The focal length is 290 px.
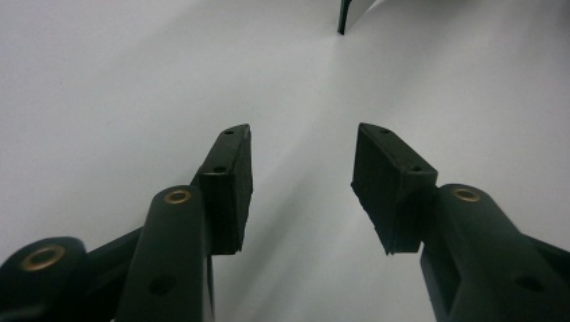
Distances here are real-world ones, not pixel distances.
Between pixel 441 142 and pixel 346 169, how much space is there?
6.6cm

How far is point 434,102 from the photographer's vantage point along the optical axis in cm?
18.9

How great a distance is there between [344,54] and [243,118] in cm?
8.5

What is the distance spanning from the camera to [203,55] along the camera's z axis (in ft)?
0.572

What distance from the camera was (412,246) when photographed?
0.271 ft

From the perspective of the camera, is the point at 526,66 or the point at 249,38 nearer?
the point at 249,38

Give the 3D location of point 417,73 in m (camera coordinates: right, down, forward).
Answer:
(0.090, -0.060, 0.197)

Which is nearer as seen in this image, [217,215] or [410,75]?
[217,215]

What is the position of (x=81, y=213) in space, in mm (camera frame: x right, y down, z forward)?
(-90, 23, 128)

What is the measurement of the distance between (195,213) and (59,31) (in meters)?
0.169

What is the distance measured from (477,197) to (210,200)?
6.8 cm

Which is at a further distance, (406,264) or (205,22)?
(205,22)

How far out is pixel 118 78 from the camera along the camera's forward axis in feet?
0.522

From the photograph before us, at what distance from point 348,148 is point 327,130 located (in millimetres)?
16

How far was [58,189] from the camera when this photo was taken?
0.429ft

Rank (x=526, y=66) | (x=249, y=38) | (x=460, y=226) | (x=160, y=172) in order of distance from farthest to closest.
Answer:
1. (x=526, y=66)
2. (x=249, y=38)
3. (x=160, y=172)
4. (x=460, y=226)

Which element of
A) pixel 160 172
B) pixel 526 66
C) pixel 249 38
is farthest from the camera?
pixel 526 66

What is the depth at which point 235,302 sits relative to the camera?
0.123 meters

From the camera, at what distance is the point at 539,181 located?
0.176 metres

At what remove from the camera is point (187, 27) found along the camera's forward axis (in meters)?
0.181

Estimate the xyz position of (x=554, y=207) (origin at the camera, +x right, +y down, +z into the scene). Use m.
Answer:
(0.158, 0.027, 0.170)

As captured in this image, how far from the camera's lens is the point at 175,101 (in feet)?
0.520

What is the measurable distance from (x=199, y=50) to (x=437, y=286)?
169mm
